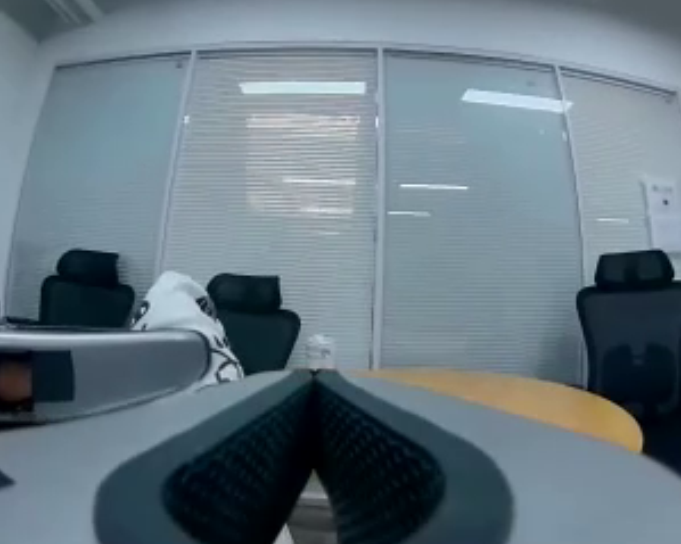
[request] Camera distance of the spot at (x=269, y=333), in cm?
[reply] 139.2 cm
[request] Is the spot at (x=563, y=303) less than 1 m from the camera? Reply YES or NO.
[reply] NO
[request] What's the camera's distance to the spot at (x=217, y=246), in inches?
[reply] 63.3 in
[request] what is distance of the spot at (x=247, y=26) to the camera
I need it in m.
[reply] 1.646 m
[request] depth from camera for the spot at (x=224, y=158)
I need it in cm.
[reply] 162.1 cm
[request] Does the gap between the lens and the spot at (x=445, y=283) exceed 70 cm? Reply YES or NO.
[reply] YES
